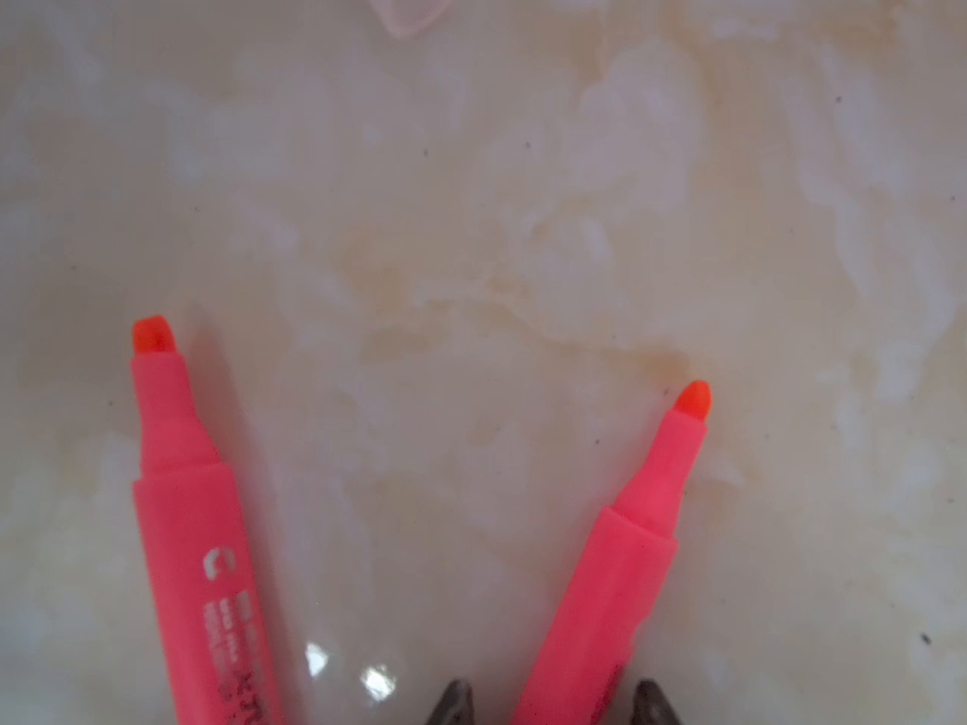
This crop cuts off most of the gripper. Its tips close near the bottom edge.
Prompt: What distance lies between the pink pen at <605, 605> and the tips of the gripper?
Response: I'd put it at 26 millimeters.

